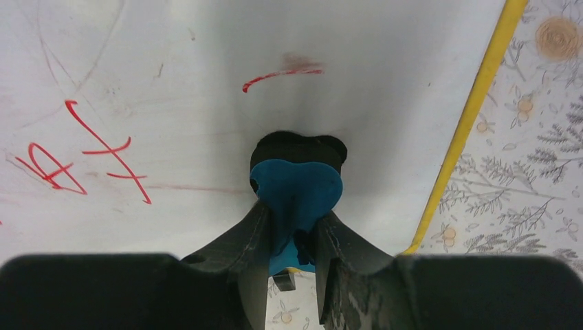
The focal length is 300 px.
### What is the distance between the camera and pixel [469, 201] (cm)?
25.8 centimetres

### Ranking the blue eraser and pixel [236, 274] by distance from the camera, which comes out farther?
The blue eraser

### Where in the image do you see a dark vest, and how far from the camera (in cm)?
Not in this picture

